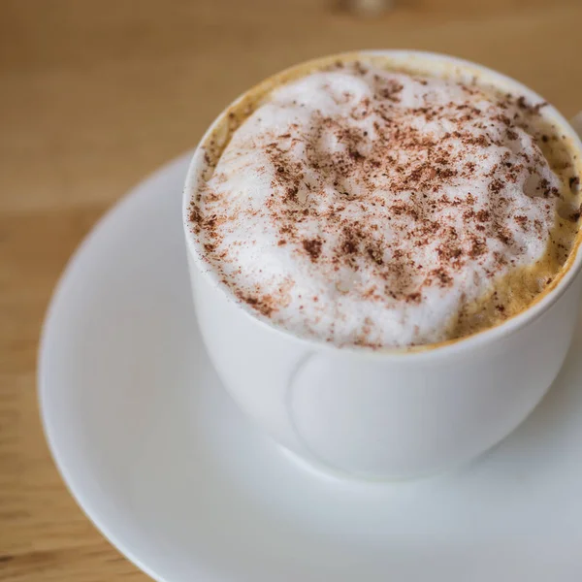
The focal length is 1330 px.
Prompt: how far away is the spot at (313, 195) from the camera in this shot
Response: 28.0 cm

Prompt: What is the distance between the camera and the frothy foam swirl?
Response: 27.6 cm

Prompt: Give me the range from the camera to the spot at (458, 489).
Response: 29.3 cm

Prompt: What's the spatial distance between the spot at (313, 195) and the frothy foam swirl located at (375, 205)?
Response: 1.4 cm

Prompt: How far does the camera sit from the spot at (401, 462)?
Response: 27.9 cm

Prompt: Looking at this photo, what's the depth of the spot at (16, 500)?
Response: 31.2 cm

